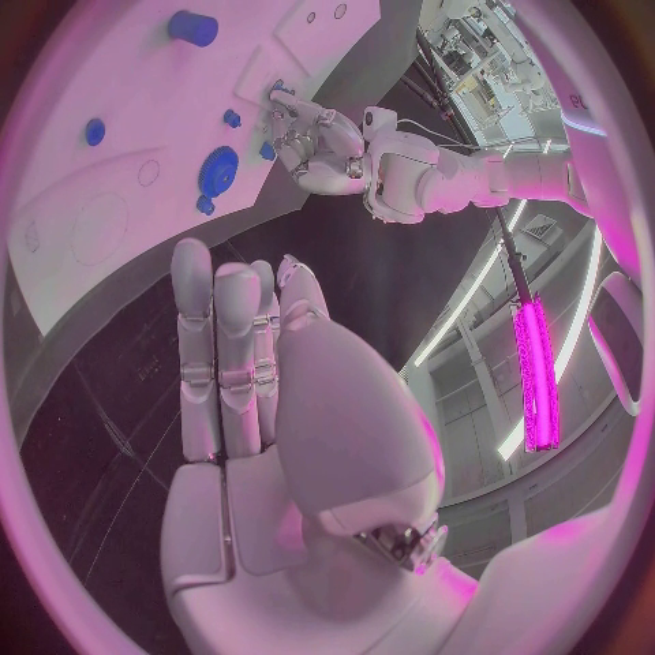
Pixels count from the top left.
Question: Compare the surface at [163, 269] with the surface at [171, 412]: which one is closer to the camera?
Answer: Of the surface at [171, 412] and the surface at [163, 269], the one nearer the lens is the surface at [163, 269].

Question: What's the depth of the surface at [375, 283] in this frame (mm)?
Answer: Along the camera's viewing axis, the surface at [375, 283] is 1085 millimetres out.

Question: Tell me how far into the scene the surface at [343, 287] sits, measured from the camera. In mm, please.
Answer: Looking through the camera, the surface at [343, 287] is about 1092 millimetres away.

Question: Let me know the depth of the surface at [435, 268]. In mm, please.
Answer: In camera coordinates, the surface at [435, 268] has a depth of 1060 millimetres.

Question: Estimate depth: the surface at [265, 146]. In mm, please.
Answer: Judging by eye, the surface at [265, 146] is 233 millimetres from the camera.

